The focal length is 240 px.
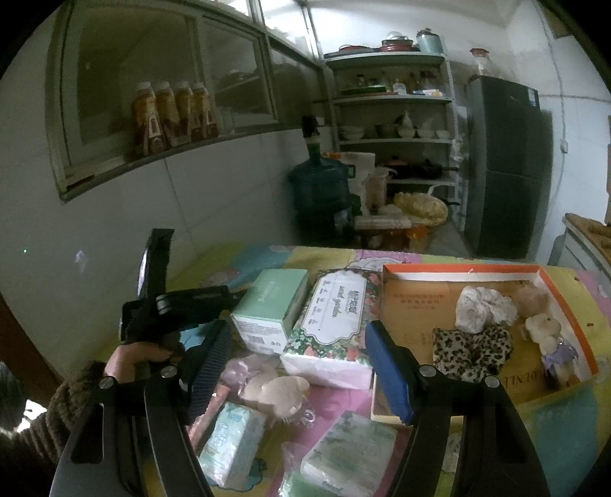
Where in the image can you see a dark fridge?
(504, 164)

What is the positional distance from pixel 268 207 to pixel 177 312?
27.93 inches

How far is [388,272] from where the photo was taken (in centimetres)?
32.9

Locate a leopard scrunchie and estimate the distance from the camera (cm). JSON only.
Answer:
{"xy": [472, 350], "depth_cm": 18.0}

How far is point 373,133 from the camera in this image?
1.770 meters

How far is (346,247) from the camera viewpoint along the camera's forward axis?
102.9 cm

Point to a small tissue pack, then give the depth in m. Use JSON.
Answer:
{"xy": [233, 440], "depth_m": 0.139}

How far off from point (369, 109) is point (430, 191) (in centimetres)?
111.7

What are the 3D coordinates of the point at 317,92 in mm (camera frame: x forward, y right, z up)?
(1633, 146, 1434)

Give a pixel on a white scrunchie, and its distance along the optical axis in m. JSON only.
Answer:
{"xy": [483, 308], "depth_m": 0.203}

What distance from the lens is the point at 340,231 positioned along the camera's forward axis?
1004 mm

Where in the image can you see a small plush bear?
[546, 333]

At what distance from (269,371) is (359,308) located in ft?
0.365

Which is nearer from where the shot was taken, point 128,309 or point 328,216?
point 128,309

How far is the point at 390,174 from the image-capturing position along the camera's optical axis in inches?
51.96

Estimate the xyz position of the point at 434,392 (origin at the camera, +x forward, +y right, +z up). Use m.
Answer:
(0.060, 0.045, -0.044)

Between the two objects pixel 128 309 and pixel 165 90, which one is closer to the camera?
pixel 128 309

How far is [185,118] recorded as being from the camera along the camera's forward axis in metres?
0.453

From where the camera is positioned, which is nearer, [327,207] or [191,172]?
[191,172]

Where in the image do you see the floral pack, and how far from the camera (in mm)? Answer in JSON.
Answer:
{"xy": [336, 321], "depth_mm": 217}

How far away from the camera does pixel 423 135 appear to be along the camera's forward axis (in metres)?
1.443

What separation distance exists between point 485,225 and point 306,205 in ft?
4.924

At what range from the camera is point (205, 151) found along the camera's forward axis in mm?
546
